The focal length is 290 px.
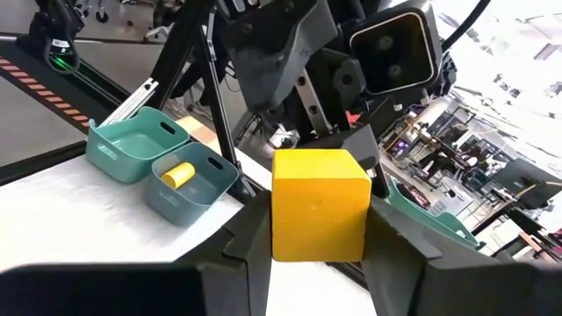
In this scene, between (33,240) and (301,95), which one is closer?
(301,95)

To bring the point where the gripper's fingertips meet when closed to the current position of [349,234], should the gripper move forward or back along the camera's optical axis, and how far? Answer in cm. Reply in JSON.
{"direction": "back", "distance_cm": 1.8}

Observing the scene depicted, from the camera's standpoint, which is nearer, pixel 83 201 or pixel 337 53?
pixel 337 53

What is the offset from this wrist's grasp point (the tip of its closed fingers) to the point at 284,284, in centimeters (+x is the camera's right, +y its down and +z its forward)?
(-0.3, 18.8, 35.3)

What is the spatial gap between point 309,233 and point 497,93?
496.3cm

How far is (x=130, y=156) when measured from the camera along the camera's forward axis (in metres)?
0.395

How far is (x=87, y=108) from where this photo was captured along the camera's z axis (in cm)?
54.0

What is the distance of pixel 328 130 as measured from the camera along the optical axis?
0.183 metres

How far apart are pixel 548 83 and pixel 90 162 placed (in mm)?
5058

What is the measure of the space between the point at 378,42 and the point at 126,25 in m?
3.728

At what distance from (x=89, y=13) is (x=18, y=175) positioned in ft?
10.552

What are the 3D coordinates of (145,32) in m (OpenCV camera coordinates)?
(-1.563, -1.464, 3.296)

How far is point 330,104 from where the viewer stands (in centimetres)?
18.3

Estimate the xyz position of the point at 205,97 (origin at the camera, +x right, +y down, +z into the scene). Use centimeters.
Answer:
(-14.0, -11.2, 53.5)

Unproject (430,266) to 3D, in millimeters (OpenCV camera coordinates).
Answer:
(30, 22, 56)

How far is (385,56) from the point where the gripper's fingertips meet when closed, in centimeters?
12.0

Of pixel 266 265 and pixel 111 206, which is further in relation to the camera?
pixel 111 206

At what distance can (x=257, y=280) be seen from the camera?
7.8cm

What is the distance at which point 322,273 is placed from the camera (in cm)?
54.4

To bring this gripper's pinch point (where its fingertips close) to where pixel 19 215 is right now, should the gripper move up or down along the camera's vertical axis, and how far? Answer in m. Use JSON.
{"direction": "down", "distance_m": 0.044}

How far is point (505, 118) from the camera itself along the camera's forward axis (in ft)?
12.759

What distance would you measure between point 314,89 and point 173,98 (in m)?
0.436

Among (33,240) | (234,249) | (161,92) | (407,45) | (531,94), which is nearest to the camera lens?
(234,249)

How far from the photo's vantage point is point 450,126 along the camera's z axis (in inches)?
164.04

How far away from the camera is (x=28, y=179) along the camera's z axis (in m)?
0.344

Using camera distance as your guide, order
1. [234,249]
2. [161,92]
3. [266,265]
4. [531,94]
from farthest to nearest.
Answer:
[531,94] → [161,92] → [266,265] → [234,249]

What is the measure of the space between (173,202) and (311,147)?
0.286m
